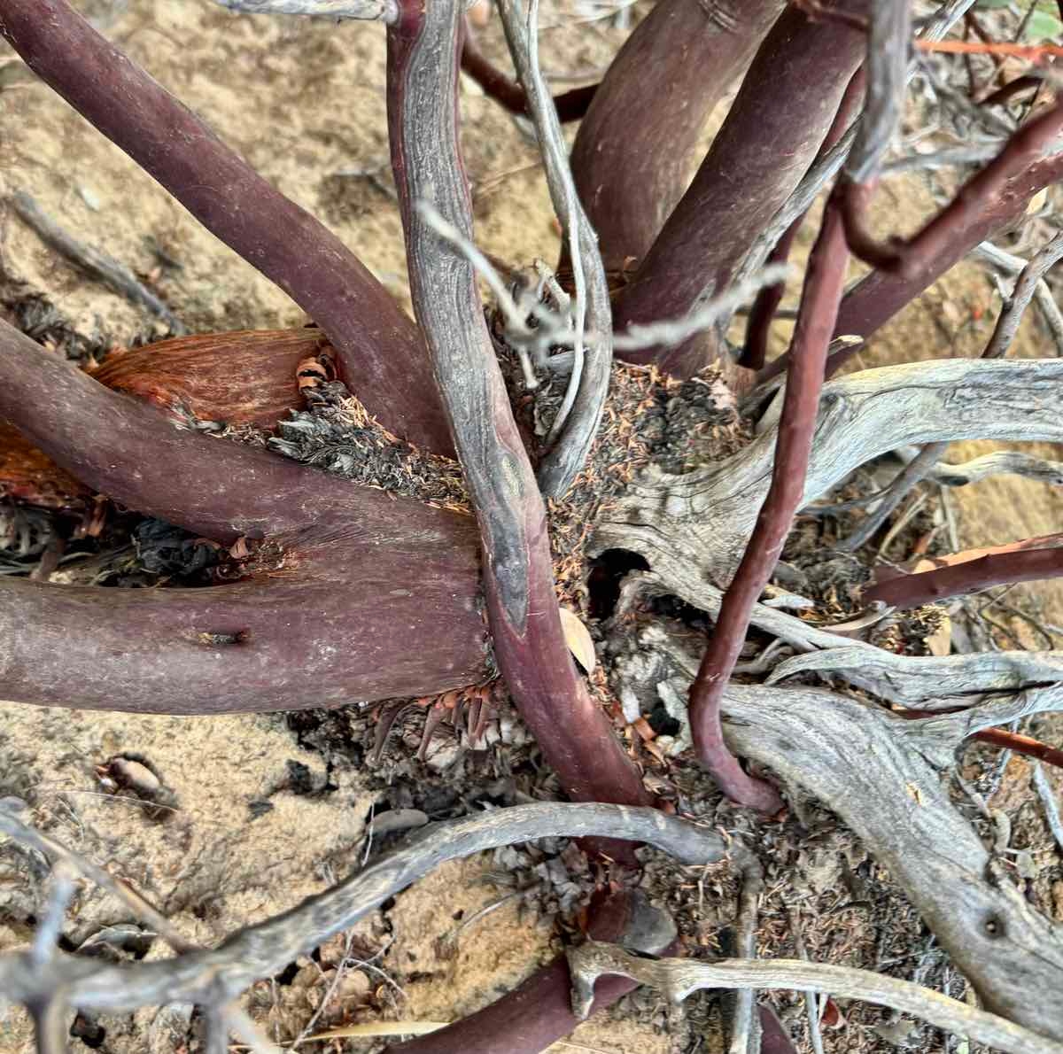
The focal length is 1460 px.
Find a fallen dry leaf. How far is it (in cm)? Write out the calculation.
Pixel: (578, 639)
Edge pixels: (563, 608), (592, 671)
Apparent size = √((592 - 563)² + (671 - 608)²) = 69 px
True size ≈ 3.0 cm
Distance = focal length × true size / apparent size = 1460 × 3.0 / 69 = 63.5 cm
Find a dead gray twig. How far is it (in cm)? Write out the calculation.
Pixel: (91, 260)
Edge pixels: (9, 198), (187, 330)
Apparent size = √((187 - 9)² + (330 - 198)²) = 222 px
True size ≈ 11.5 cm
Distance = focal length × true size / apparent size = 1460 × 11.5 / 222 = 75.6 cm
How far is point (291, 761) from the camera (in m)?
0.69
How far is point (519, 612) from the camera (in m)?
0.58
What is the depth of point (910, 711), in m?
0.64
